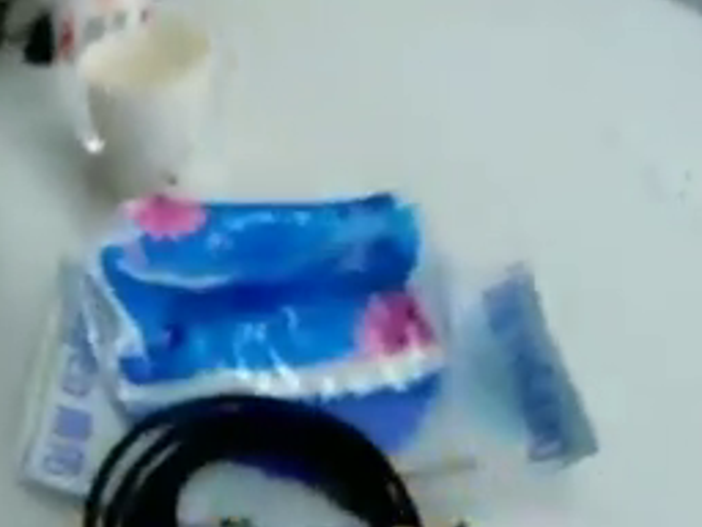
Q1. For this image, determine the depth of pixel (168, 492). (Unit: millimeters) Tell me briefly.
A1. From the lens, pixel (168, 492) is about 172 millimeters away.

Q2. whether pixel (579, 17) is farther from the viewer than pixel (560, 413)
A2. yes

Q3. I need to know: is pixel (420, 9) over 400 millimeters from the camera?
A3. yes

